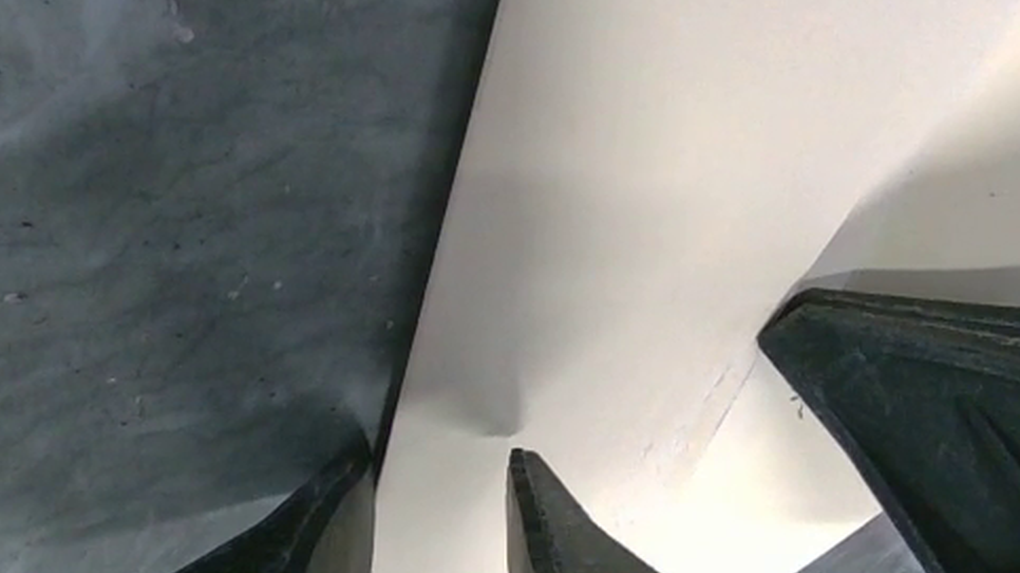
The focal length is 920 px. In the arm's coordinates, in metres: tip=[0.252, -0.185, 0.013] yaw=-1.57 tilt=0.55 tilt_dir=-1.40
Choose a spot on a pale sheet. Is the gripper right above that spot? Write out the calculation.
Pale sheet: pixel (816, 39)
Spot straight below the gripper: (423, 443)
Error right in the picture ≈ 0.065 m
Error up in the picture ≈ 0.057 m
Picture right, in the arm's axes = (cos(yaw), sin(yaw)) = (cos(-1.57), sin(-1.57)) = (0.001, -1.000)
Picture up, in the arm's axes = (-sin(yaw), cos(yaw)) = (1.000, 0.001)
Move = error right · picture right + error up · picture up = 0.065 · (0.001, -1.000) + 0.057 · (1.000, 0.001) = (0.057, -0.065) m
Target = tip + move = (0.252, -0.185) + (0.057, -0.065) = (0.309, -0.250) m
Length of the move = √(0.057² + (-0.065)²) = 0.086 m
Lined up (within 0.02 m)? 0.086 ≥ 0.02, so no
